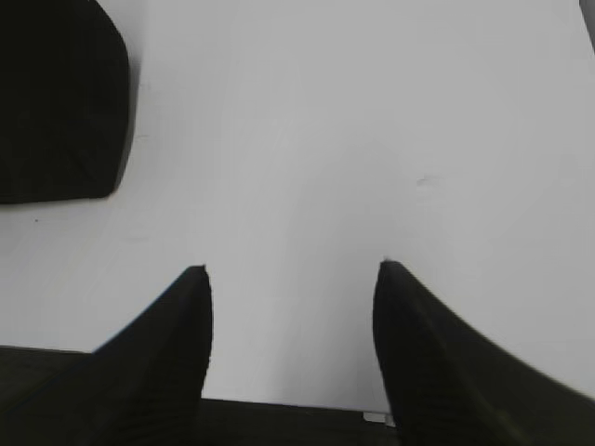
What's the depth of point [506, 173] in this frame, in cm? Tell me briefly.
Answer: The z-distance from the camera to point [506, 173] is 38.6 centimetres.
At what distance from the camera does point [221, 85] appear, in cm? Tell me briefly.
Answer: The range from the camera to point [221, 85] is 42.9 centimetres.
I wonder if point [117, 340] is further away from the camera than point [384, 275].
Answer: no
When you look at this photo, can you tell me which of the two, point [156, 321] or point [549, 115], is positioned farther away from the camera that took it? Tell me briefly.
Answer: For point [156, 321] versus point [549, 115], the deeper object is point [549, 115].
What distance is point [438, 100] from the camera at, in cm? Tell me briefly.
Answer: Seen from the camera, point [438, 100] lies at a depth of 41.7 centimetres.
How much distance lies between point [384, 275] and point [549, 115], point to point, in cm? Tell me briefly.
Answer: Taking depth into account, point [384, 275] and point [549, 115] are 37.1 centimetres apart.
Taking depth into account, what's the distance between point [506, 173] and point [156, 321], in cm? Tell me briefly.
Answer: The distance of point [506, 173] from point [156, 321] is about 36.4 centimetres.
